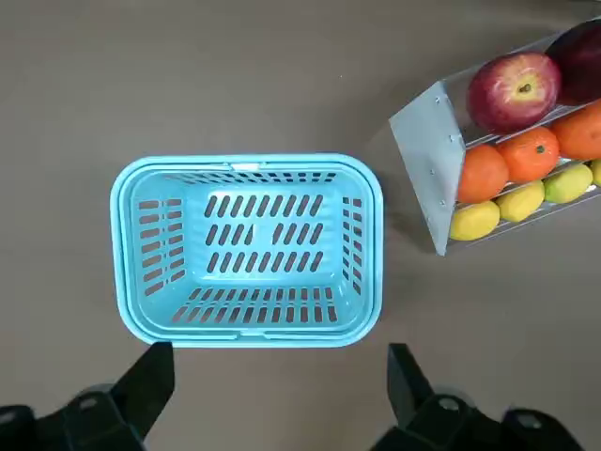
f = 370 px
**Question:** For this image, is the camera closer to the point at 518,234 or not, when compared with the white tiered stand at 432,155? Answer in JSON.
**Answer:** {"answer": false}

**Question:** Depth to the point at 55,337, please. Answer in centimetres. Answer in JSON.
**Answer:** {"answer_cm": 63.5}

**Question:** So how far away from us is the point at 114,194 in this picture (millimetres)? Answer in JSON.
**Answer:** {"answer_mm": 425}

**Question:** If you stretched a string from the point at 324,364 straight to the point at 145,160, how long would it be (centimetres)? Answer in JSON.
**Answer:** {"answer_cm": 44.2}

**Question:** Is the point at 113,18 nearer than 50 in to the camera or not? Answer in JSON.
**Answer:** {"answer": true}

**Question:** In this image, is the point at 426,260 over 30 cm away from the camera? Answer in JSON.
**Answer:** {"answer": true}

